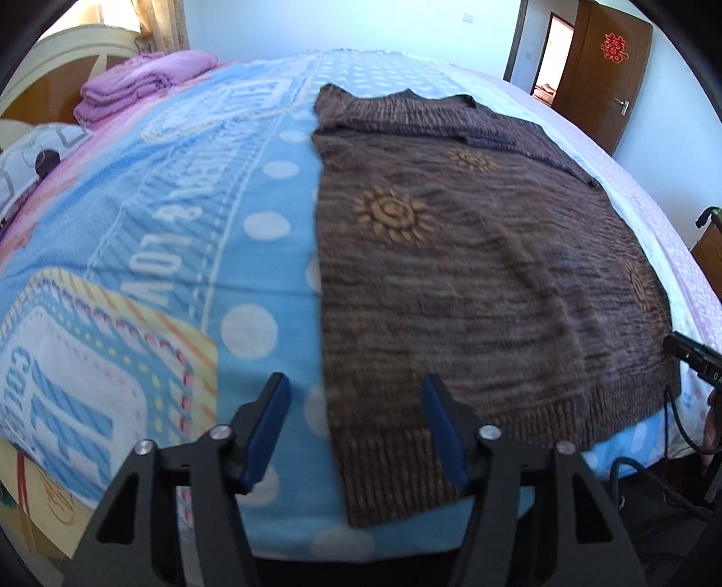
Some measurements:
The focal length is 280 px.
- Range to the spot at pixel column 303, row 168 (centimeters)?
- 20.8 centimeters
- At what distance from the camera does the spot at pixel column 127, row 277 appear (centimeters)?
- 13.9 centimeters
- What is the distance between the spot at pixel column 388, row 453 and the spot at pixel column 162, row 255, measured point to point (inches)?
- 7.1 inches
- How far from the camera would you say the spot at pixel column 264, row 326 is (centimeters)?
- 13.6 centimeters
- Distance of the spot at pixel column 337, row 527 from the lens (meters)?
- 0.097 meters
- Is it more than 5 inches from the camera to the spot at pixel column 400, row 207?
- Yes
